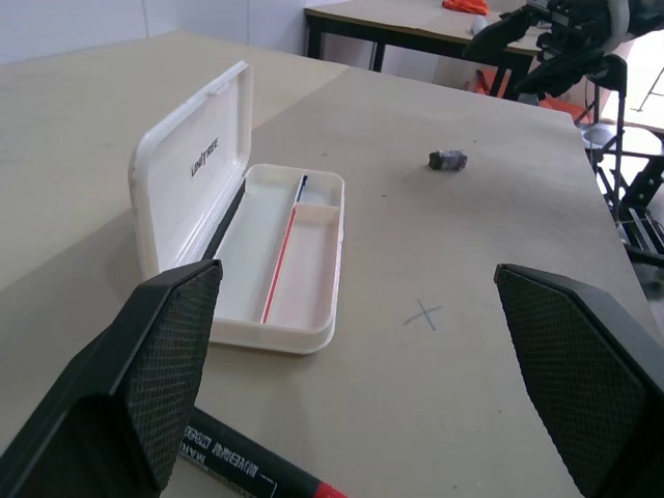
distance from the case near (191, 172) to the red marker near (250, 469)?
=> ~15.9cm
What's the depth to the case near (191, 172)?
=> ~23.3cm
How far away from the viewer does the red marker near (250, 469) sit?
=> ~14.9cm
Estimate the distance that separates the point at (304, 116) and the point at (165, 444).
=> ~49.4cm
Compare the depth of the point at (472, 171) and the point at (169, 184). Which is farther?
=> The point at (472, 171)
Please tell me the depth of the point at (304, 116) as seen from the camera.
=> ~51.9cm
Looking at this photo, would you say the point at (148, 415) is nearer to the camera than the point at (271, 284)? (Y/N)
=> Y
